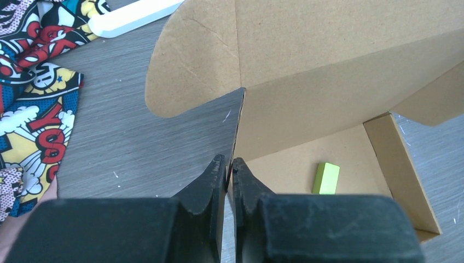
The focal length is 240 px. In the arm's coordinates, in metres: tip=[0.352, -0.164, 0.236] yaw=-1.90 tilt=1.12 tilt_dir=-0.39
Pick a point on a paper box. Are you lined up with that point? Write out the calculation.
Paper box: pixel (335, 62)
Spot straight below the gripper: (211, 179)
Gap right in the image: about 0.062 m
Gap up in the image: about 0.058 m
Image right, in the arm's axes = (cos(yaw), sin(yaw)) = (cos(-1.90), sin(-1.90)) = (-0.323, -0.946)
Image up, in the arm's axes = (-sin(yaw), cos(yaw)) = (0.946, -0.323)
Move = gap right * image right + gap up * image up = 0.062 * (-0.323, -0.946) + 0.058 * (0.946, -0.323) = (0.035, -0.077) m
New position = tip + move = (0.352, -0.164) + (0.035, -0.077) = (0.387, -0.241) m
Distance to move = sqrt(0.035^2 + (-0.077)^2) = 0.085 m
Lined up (within 0.02 m)? 0.085 >= 0.02, so no
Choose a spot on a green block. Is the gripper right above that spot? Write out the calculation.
Green block: pixel (324, 187)
Spot straight below the gripper: (211, 179)
Gap right in the image: about 0.169 m
Gap up in the image: about -0.011 m
Image right, in the arm's axes = (cos(yaw), sin(yaw)) = (cos(-1.90), sin(-1.90)) = (-0.323, -0.946)
Image up, in the arm's axes = (-sin(yaw), cos(yaw)) = (0.946, -0.323)
Move = gap right * image right + gap up * image up = 0.169 * (-0.323, -0.946) + (-0.011) * (0.946, -0.323) = (-0.065, -0.156) m
New position = tip + move = (0.352, -0.164) + (-0.065, -0.156) = (0.287, -0.320) m
Distance to move = sqrt((-0.065)^2 + (-0.156)^2) = 0.169 m
Lined up (within 0.02 m)? 0.169 >= 0.02, so no
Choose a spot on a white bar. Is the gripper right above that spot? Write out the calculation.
White bar: pixel (111, 24)
Spot straight below the gripper: (211, 179)
Gap right in the image: about -0.160 m
Gap up in the image: about 0.232 m
Image right, in the arm's axes = (cos(yaw), sin(yaw)) = (cos(-1.90), sin(-1.90)) = (-0.323, -0.946)
Image up, in the arm's axes = (-sin(yaw), cos(yaw)) = (0.946, -0.323)
Move = gap right * image right + gap up * image up = -0.160 * (-0.323, -0.946) + 0.232 * (0.946, -0.323) = (0.271, 0.076) m
New position = tip + move = (0.352, -0.164) + (0.271, 0.076) = (0.623, -0.088) m
Distance to move = sqrt(0.271^2 + 0.076^2) = 0.281 m
Lined up (within 0.02 m)? 0.281 >= 0.02, so no
